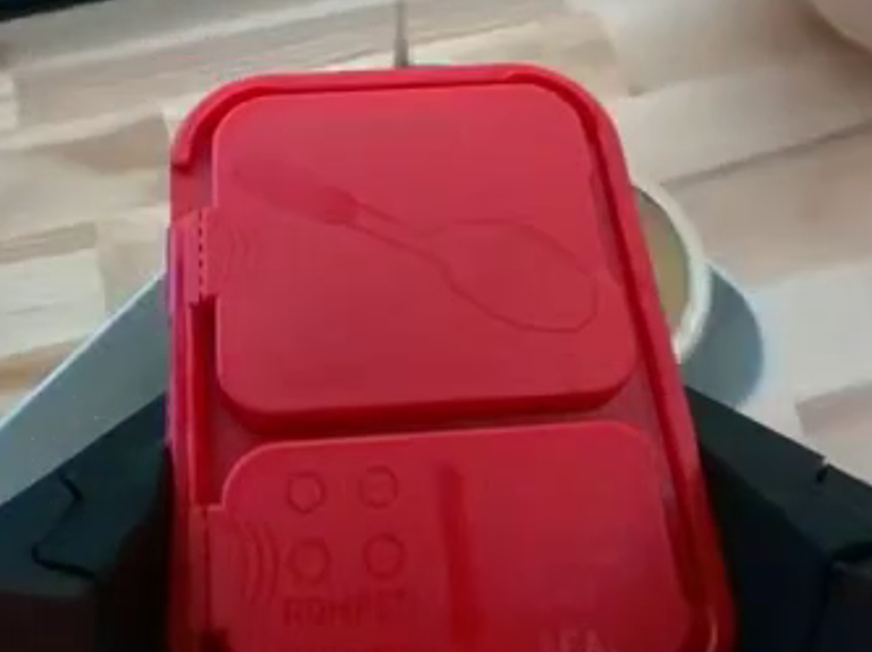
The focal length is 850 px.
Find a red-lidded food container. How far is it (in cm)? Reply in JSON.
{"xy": [443, 530], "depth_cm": 6.9}
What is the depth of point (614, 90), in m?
0.35
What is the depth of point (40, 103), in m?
0.34
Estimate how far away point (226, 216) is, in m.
0.08
